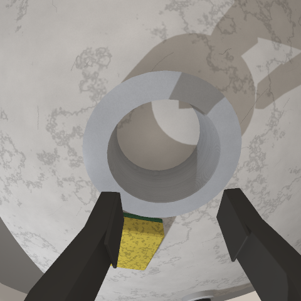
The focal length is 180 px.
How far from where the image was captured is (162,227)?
187 millimetres

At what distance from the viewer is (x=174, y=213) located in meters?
0.134

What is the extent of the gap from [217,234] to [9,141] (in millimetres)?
297

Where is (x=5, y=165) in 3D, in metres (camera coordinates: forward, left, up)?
(0.162, 0.176, -0.018)

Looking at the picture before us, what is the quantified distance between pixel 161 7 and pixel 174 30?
0.078 ft

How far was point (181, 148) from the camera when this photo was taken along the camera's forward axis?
0.535 ft

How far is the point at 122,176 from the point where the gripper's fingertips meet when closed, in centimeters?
5.6

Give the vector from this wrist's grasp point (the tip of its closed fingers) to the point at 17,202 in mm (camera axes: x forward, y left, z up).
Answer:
(96, 196, -42)

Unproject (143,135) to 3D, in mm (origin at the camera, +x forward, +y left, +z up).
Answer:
(156, 6, 13)

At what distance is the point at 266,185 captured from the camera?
0.191 m

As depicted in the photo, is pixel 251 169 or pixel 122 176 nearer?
pixel 122 176

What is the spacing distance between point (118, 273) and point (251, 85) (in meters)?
0.348

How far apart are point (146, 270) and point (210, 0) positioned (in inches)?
14.85

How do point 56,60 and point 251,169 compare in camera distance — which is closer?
point 56,60

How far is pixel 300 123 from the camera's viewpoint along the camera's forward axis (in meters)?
0.157

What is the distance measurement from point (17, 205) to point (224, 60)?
0.989ft

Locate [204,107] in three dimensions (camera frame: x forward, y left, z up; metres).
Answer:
(0.100, -0.033, 0.026)

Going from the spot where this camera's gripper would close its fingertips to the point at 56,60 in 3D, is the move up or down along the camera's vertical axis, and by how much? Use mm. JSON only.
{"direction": "up", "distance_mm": 108}

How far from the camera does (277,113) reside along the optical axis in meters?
0.151

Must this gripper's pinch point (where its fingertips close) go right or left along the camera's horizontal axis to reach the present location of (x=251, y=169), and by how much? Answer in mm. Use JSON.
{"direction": "right", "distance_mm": 104}

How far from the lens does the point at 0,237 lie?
1586 mm

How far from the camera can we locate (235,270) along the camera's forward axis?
29.7cm

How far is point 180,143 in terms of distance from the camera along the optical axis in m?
0.161

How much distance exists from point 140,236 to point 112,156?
10.1 cm

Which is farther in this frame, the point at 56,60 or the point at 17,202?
the point at 17,202
